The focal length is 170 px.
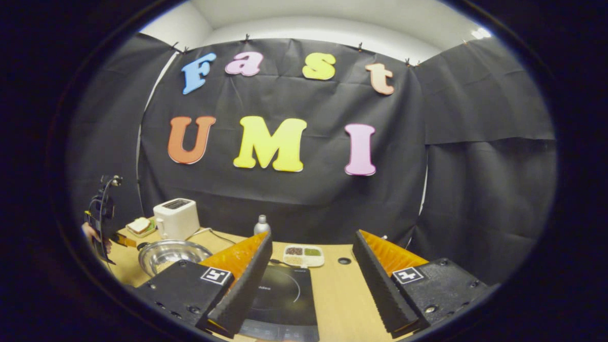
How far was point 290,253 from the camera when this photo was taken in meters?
0.583

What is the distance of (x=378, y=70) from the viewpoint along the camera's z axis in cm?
82.9

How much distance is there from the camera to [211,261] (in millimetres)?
84

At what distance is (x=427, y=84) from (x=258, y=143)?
1.164 m

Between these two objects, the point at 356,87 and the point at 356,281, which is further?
the point at 356,87

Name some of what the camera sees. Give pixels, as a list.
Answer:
- cooktop (284, 295)
- pot (174, 254)

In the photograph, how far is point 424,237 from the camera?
681 mm

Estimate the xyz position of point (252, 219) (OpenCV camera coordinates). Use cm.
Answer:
(-27.6, 29.0, 81.2)

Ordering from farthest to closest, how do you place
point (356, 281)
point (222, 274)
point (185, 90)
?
point (185, 90), point (356, 281), point (222, 274)

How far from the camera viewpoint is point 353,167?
814 millimetres

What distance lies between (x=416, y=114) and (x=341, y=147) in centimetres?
57.0

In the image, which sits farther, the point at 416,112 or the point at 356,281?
the point at 416,112

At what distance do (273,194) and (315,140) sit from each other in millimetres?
382

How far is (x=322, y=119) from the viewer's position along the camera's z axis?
0.835 metres

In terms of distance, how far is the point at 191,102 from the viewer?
0.757m

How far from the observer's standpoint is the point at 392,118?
0.799 metres

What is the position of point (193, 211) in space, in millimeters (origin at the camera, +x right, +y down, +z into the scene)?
(-523, 213, 627)

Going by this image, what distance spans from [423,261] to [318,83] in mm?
1004
